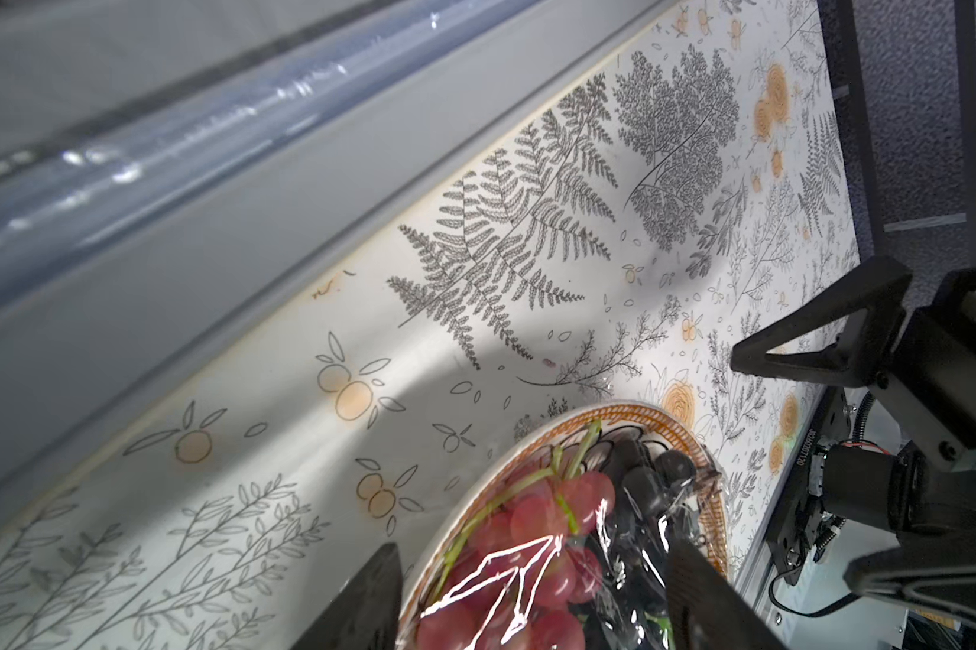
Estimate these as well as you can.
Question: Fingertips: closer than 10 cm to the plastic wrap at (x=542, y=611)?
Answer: yes

